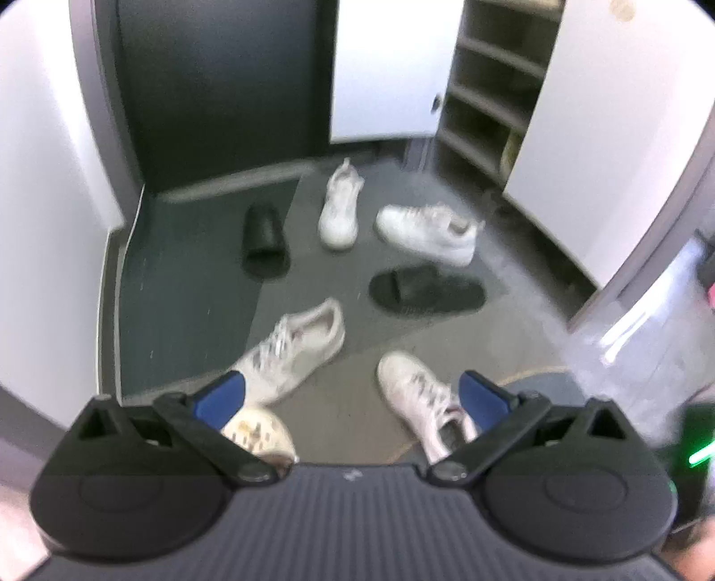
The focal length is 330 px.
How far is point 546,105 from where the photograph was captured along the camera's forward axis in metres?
0.585

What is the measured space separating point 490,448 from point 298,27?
1.119 metres

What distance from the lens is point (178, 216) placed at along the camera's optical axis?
0.907 metres

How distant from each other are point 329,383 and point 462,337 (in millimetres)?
322

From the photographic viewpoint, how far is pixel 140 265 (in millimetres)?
776

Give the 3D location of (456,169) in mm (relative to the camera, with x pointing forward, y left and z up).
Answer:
(1176, -398, 498)

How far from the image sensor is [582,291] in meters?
0.852

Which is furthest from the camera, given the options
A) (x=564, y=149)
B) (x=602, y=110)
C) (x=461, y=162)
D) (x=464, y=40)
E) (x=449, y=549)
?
(x=461, y=162)

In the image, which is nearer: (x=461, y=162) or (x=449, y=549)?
(x=449, y=549)

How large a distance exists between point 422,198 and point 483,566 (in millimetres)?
1108

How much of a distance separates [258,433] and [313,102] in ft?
3.337

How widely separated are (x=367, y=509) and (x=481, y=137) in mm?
1217

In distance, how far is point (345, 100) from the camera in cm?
82.9

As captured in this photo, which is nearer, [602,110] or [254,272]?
[602,110]

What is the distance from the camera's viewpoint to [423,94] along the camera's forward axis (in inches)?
34.96

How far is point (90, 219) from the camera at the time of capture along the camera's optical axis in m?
0.642

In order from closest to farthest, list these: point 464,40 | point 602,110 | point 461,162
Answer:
point 602,110, point 464,40, point 461,162

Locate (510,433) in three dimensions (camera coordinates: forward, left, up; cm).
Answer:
(7.3, -4.0, -3.5)

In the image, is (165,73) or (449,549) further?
(165,73)

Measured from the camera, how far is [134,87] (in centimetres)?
66.2

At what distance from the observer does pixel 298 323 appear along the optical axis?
23.86 inches

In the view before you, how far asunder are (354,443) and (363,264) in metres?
0.446

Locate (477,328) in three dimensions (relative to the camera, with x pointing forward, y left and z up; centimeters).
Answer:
(74.7, -29.2, -7.3)
